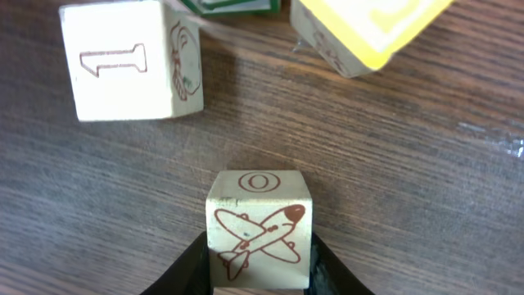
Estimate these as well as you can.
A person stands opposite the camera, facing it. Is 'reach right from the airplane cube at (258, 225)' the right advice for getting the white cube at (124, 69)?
yes

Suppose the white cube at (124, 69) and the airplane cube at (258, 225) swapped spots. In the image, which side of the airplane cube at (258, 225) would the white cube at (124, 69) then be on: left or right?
right

